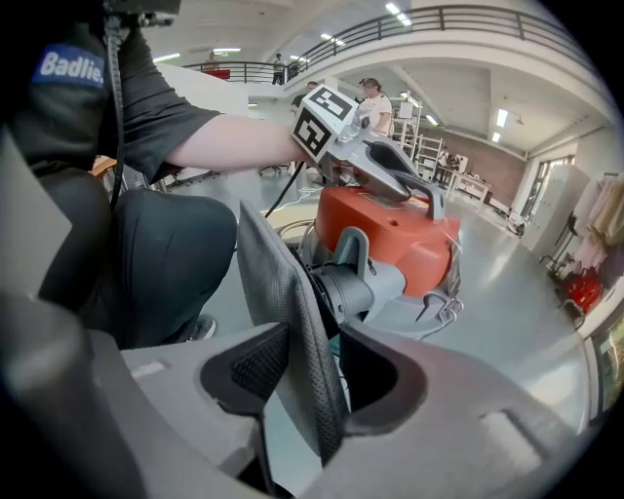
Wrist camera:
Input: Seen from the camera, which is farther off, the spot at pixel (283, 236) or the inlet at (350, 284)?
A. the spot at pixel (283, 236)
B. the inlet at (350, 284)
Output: A
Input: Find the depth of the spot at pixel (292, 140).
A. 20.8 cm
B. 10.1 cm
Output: A
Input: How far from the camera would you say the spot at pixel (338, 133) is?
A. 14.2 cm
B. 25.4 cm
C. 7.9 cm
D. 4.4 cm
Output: A
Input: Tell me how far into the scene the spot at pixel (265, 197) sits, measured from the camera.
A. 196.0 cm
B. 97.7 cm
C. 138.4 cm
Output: C
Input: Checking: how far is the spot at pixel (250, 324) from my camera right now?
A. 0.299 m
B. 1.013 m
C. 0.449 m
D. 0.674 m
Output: C
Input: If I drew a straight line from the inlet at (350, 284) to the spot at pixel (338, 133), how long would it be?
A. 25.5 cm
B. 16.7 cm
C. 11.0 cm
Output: B
